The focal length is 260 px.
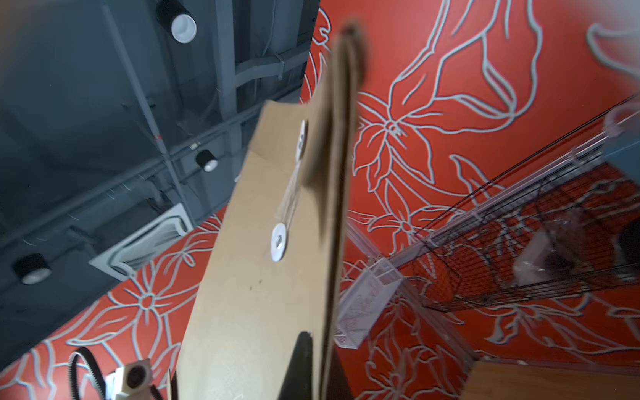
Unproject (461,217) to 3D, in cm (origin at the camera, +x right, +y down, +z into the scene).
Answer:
(33.3, 3.9, 61.3)

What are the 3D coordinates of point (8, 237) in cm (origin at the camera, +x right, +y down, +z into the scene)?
(-218.5, 25.1, 173.9)

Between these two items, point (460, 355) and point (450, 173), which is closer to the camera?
point (450, 173)

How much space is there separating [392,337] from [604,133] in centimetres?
74.1

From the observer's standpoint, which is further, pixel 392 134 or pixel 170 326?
pixel 170 326

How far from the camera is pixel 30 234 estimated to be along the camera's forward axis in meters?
1.835

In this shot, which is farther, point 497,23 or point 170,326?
point 170,326

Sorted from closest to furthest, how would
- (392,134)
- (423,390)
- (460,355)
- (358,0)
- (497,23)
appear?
1. (497,23)
2. (358,0)
3. (392,134)
4. (423,390)
5. (460,355)

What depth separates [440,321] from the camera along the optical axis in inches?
35.77

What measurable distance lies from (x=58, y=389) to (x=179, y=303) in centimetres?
29.9

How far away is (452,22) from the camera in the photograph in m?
0.428

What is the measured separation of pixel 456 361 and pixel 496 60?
0.889 metres

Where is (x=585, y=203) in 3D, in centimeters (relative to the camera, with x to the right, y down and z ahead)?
(44.3, 0.5, 44.0)

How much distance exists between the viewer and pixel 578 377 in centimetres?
58.8

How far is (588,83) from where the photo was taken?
1.201ft

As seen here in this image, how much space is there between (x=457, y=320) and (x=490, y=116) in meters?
0.658

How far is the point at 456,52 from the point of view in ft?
1.463

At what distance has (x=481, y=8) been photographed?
396mm

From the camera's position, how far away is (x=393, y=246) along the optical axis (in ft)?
2.864

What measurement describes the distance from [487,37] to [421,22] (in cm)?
11.1

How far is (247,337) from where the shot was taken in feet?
0.520

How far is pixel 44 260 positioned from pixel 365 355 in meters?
2.493

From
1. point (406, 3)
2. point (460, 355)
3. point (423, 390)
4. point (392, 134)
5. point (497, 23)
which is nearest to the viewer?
point (497, 23)
